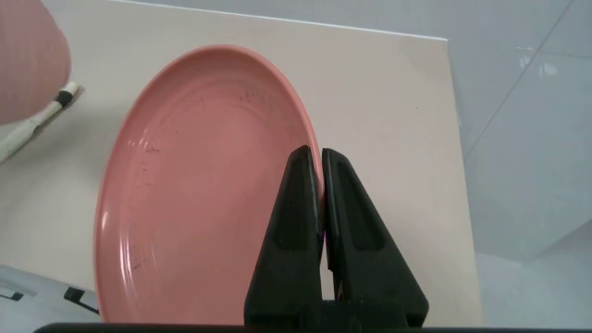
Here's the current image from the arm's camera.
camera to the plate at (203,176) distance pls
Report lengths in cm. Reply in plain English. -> I'd estimate 16.7 cm.
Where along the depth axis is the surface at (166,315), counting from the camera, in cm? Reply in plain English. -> Close to 15.8 cm.
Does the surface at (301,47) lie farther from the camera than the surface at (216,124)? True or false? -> true
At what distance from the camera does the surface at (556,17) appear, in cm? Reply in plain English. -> Roughly 52.7 cm from the viewpoint.
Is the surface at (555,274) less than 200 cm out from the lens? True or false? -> true
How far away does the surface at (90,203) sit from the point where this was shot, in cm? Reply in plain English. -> Roughly 35.9 cm.
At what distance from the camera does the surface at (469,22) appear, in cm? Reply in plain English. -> I'd say 56.7 cm.
